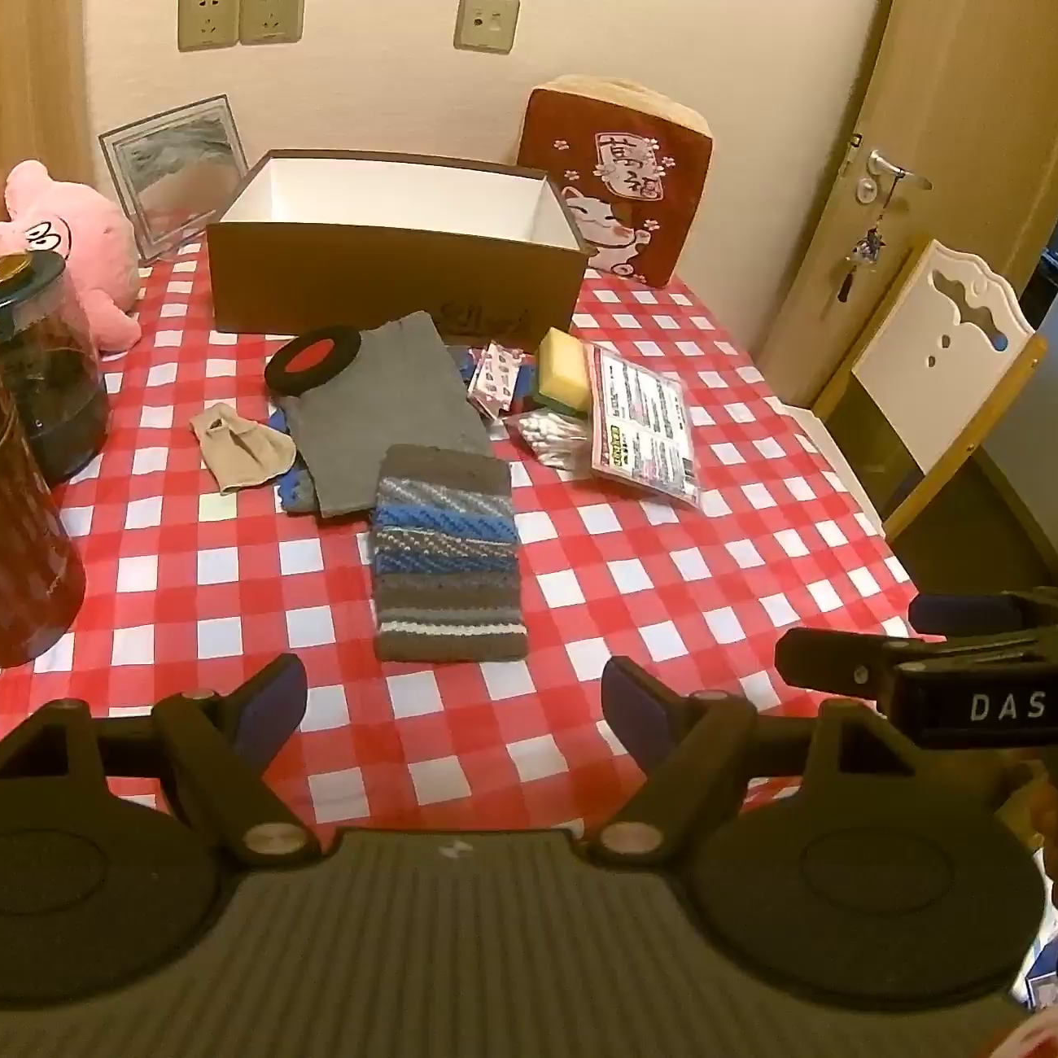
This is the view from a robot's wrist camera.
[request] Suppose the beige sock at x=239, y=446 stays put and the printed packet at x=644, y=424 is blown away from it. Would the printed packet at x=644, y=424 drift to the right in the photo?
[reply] yes
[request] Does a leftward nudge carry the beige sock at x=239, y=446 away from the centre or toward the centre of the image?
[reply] away from the centre
